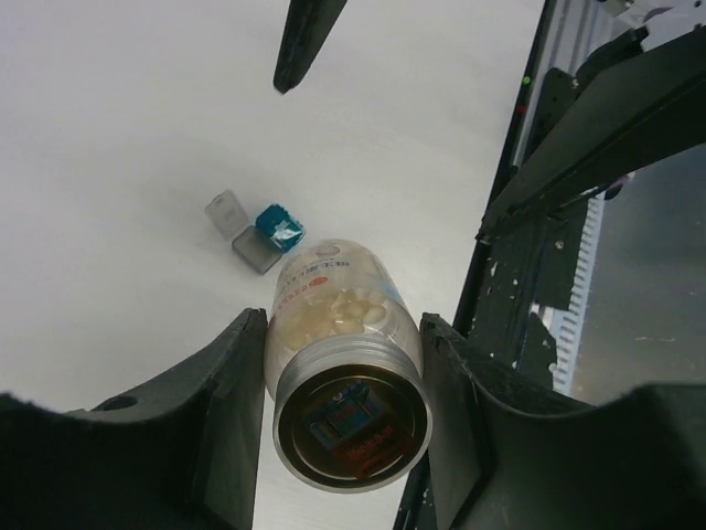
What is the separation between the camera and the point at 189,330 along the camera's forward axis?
360 mm

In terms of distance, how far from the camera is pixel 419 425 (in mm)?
109

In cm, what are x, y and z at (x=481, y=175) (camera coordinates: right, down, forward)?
(14.2, -10.3, 48.1)

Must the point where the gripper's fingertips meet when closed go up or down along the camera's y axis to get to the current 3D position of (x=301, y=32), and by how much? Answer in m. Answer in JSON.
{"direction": "up", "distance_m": 0.089}

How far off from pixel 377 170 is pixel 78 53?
29.5cm

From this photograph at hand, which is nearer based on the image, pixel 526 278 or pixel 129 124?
pixel 129 124

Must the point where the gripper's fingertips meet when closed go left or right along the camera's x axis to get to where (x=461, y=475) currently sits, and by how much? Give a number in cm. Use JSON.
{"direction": "right", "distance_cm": 2.7}

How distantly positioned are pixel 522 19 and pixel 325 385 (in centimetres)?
61.8

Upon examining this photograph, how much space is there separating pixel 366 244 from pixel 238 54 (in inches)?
9.09

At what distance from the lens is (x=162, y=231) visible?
373 mm

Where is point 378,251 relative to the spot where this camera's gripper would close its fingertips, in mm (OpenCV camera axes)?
(28, -34, 276)

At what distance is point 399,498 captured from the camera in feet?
1.233

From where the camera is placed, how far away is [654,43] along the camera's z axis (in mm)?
360

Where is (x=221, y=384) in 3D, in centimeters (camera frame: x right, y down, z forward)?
(-2.7, 2.4, 8.8)

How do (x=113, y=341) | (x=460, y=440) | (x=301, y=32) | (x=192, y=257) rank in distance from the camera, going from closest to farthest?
1. (x=460, y=440)
2. (x=301, y=32)
3. (x=113, y=341)
4. (x=192, y=257)

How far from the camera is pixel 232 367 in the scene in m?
0.097

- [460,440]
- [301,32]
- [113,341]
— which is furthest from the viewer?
[113,341]

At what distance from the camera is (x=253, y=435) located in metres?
0.119

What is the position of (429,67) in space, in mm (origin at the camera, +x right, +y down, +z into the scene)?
(87, -229, 496)

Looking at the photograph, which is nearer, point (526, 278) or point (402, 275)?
point (402, 275)

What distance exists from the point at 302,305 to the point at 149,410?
0.213ft

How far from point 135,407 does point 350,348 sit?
0.051 m

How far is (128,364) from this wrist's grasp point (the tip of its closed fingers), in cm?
26.7

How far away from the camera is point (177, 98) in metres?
0.404

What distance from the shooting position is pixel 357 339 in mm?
110

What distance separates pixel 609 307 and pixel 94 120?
55.6 centimetres

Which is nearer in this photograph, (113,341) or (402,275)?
(113,341)
